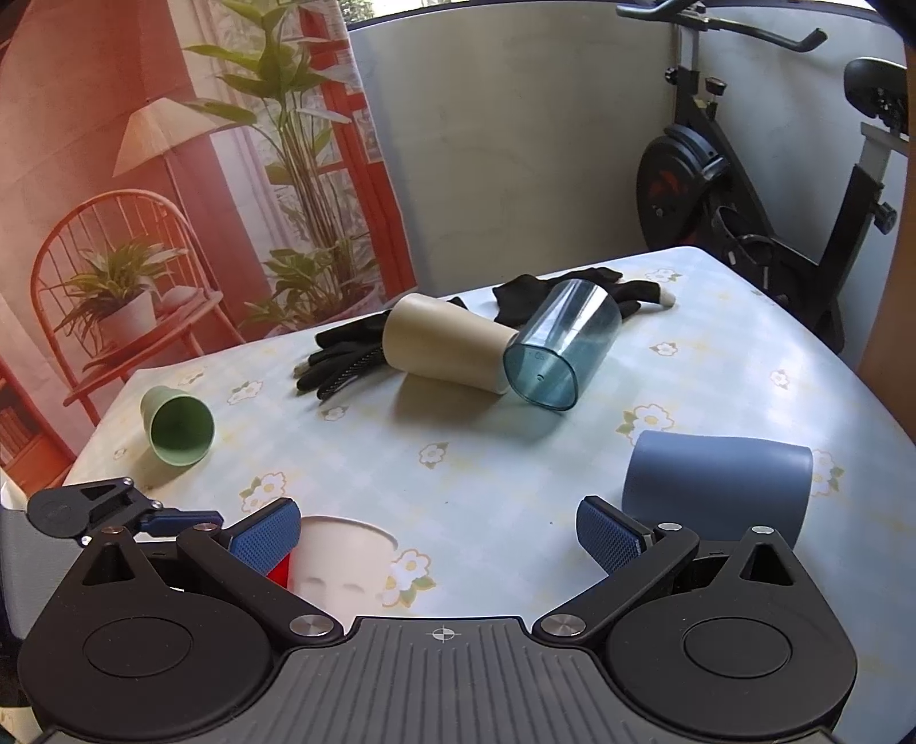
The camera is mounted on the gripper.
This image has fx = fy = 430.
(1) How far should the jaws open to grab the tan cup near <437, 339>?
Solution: About 6.4 cm.
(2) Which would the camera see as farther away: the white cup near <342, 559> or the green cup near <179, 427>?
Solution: The green cup is further away.
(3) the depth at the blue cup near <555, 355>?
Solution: Depth: 28.5 cm.
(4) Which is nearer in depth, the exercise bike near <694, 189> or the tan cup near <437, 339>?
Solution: The tan cup.
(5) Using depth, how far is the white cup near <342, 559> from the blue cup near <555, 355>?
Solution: About 18.9 cm apart.
